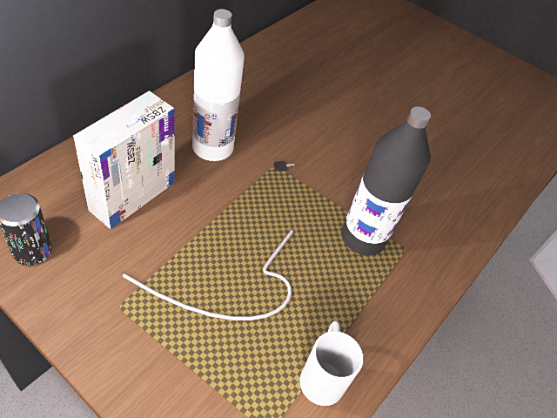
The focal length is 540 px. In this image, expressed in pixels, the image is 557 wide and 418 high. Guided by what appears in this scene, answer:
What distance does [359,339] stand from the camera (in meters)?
0.92

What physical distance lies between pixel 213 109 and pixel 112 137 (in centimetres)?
22.4

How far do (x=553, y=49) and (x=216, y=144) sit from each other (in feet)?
3.14

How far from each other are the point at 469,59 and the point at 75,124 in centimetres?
103.0

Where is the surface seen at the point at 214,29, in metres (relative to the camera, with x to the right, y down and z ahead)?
(-0.109, -0.306, 0.919)

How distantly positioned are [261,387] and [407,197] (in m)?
0.39

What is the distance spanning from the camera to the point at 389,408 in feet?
5.74

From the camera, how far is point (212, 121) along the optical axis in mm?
1037

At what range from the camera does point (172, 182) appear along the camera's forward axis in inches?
41.83

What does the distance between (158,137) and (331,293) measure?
1.334ft

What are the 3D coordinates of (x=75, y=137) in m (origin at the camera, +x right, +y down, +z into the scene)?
(-0.323, -0.114, 0.847)

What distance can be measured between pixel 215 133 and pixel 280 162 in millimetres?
158

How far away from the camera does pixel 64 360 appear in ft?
2.68

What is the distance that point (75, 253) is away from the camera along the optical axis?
3.070 ft

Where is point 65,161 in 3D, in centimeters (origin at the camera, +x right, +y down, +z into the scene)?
(-42.5, -9.5, 106.2)

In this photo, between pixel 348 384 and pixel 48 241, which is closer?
pixel 348 384

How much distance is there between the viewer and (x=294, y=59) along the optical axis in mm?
1378

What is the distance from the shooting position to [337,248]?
102.5 cm

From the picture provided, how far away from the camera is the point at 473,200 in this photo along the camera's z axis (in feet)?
3.80
